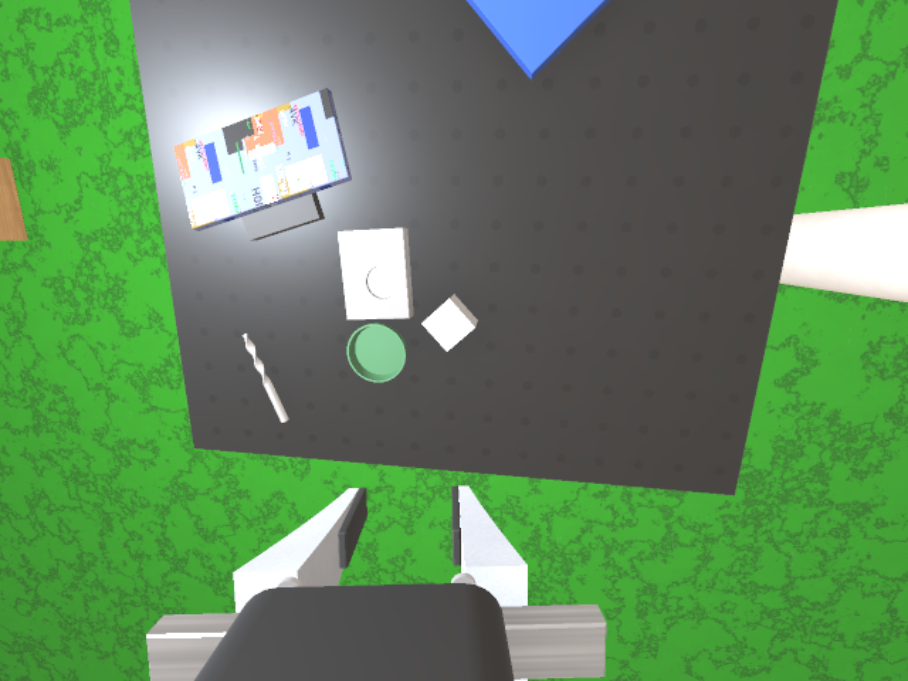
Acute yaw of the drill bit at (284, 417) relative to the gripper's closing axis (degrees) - 71°
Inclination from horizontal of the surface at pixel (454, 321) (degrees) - 1°
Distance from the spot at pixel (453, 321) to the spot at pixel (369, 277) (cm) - 9 cm
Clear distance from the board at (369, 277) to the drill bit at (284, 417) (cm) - 11 cm
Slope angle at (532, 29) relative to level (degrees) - 0°
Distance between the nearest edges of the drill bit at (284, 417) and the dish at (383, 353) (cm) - 10 cm
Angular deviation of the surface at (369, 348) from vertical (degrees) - 90°
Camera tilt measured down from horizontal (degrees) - 75°
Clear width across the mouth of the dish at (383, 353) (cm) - 5 cm
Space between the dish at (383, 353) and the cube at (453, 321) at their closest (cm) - 3 cm
